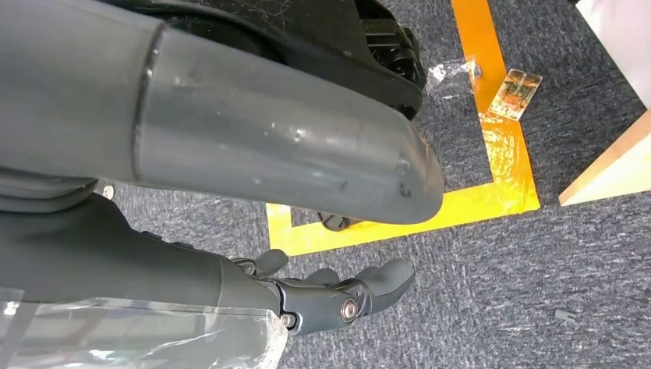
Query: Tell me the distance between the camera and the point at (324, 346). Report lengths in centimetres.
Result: approx. 69.1 centimeters
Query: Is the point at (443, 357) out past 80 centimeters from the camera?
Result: no
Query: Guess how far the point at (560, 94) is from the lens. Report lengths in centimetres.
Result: approx. 58.5 centimeters
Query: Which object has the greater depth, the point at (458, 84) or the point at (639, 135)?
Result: the point at (458, 84)
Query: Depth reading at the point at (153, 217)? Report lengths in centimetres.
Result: approx. 97.9 centimeters
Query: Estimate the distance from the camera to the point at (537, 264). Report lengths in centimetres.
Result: approx. 55.1 centimeters
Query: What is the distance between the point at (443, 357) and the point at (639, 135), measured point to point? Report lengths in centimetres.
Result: approx. 48.7 centimeters
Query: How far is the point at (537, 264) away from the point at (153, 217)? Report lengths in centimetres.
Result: approx. 95.8 centimeters
